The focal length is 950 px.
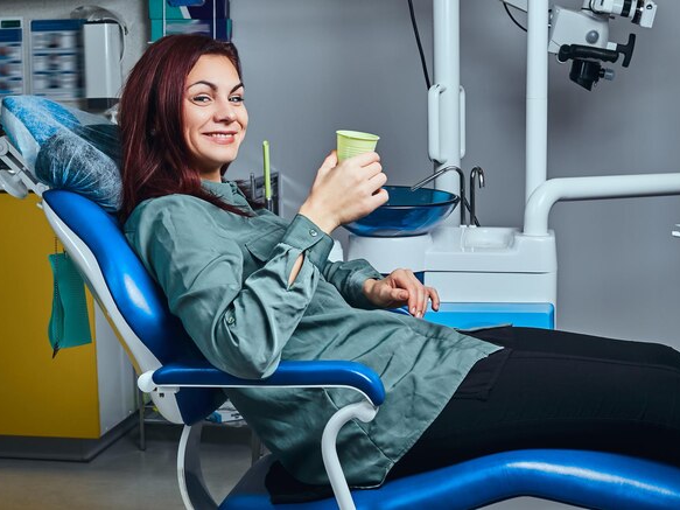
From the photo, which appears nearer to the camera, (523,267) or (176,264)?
(176,264)

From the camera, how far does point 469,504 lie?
52.3 inches

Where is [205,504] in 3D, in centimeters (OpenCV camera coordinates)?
(-21, 39, 149)

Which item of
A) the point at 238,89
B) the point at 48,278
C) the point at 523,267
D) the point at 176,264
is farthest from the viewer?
the point at 48,278

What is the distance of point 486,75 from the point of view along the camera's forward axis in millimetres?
3088

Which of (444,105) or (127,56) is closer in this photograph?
(444,105)

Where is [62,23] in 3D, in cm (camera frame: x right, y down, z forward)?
(-91, -76, 311)

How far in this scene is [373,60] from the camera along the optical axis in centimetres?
313

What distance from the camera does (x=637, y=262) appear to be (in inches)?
121

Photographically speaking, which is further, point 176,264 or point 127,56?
point 127,56

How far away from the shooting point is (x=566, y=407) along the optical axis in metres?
1.38

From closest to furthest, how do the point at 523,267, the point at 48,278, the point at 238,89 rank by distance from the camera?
1. the point at 238,89
2. the point at 523,267
3. the point at 48,278

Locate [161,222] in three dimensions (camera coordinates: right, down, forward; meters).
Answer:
(-0.26, -0.05, 1.36)

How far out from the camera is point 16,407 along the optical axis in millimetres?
2820

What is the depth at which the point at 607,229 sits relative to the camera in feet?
10.1

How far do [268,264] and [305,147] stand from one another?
1.94 meters

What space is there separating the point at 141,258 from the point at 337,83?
1.86 metres

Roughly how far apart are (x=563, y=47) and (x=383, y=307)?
121 cm

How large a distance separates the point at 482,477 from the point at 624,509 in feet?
0.66

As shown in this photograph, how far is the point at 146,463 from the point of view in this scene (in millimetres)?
2820

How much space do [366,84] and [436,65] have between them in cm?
57

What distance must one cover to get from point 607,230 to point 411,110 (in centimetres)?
75

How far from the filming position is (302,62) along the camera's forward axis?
3.16m
